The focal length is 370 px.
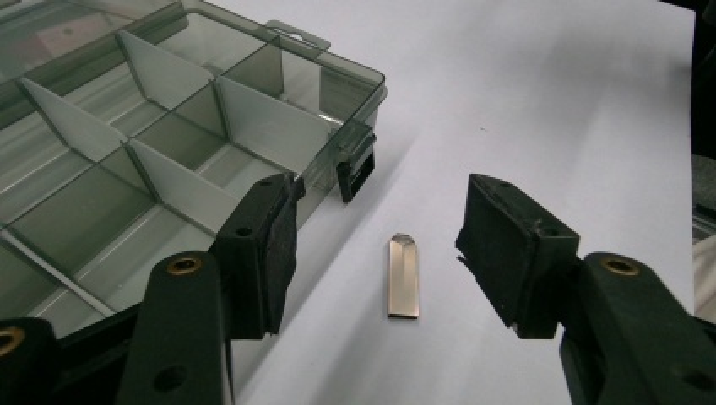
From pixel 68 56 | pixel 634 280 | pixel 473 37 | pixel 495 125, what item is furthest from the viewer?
pixel 473 37

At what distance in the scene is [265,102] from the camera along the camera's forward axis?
0.163 metres

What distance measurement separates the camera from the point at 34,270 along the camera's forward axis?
131 mm

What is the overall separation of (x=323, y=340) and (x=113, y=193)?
102mm

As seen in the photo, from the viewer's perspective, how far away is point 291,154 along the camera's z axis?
0.179 metres

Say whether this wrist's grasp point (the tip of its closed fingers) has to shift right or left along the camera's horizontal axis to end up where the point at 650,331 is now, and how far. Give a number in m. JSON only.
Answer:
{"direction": "right", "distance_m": 0.034}

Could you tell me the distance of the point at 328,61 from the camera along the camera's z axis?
0.188 meters

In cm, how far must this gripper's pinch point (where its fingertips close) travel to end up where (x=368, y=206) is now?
7.1

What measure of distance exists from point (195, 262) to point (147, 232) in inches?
4.67

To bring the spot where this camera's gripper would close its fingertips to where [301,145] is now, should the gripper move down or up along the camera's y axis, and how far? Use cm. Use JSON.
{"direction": "up", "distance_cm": 2.8}

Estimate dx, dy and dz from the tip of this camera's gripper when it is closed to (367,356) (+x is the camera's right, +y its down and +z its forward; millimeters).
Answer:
(-6, 57, 28)

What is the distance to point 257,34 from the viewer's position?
0.647 ft

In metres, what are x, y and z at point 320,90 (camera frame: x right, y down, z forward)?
(-0.021, -0.062, 0.203)

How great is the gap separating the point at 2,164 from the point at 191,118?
9.9 centimetres

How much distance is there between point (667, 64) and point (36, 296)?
1.417 ft

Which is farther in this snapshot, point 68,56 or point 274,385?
point 68,56

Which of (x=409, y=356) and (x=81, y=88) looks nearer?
(x=409, y=356)

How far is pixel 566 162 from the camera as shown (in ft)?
0.707

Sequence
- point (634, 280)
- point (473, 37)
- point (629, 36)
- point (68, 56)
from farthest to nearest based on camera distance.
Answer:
point (629, 36) → point (473, 37) → point (68, 56) → point (634, 280)

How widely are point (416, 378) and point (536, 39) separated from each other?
0.287m

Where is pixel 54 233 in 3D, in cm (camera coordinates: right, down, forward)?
(-10.9, 1.1, 13.0)

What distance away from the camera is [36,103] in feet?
0.531

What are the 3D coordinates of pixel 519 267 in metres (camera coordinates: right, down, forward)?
(0.033, 0.013, 0.076)

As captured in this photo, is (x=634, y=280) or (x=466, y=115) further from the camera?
(x=466, y=115)

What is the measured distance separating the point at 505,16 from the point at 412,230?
24.9cm

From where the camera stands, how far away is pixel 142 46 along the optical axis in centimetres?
17.8

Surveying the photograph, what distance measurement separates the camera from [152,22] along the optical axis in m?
0.196
